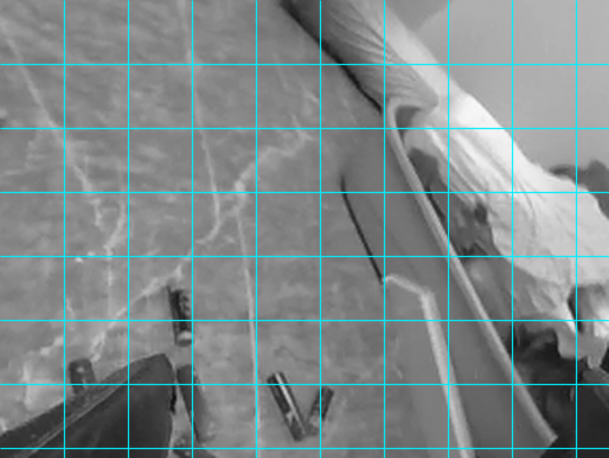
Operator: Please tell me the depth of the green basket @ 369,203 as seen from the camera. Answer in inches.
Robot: The depth is 27.7 inches.
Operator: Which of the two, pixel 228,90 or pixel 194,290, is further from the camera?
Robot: That's pixel 228,90.
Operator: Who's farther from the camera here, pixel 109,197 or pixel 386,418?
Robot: I'd go with pixel 386,418.
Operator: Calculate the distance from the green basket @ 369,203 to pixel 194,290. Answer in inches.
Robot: 8.9 inches or so.
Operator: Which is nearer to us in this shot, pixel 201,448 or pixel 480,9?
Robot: Pixel 201,448 is nearer.
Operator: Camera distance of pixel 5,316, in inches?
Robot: About 16.2 inches.
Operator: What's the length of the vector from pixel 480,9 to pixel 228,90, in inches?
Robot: About 16.7 inches, straight-line.
